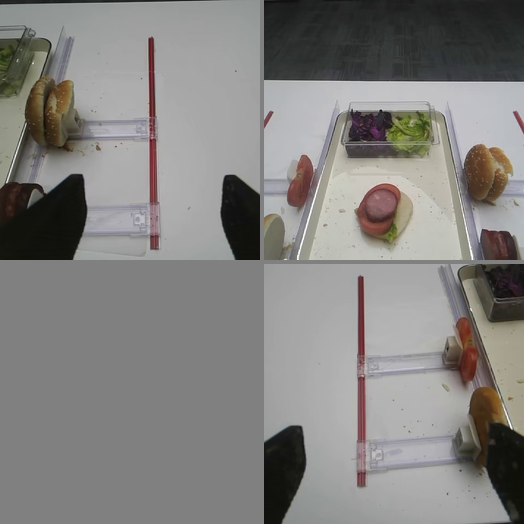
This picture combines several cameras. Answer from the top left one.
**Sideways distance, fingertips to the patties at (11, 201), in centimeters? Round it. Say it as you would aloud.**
Left fifteen centimetres.

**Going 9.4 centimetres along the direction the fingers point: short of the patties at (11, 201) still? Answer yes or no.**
Yes.

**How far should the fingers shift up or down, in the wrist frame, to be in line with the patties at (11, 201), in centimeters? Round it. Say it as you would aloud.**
Down ten centimetres.

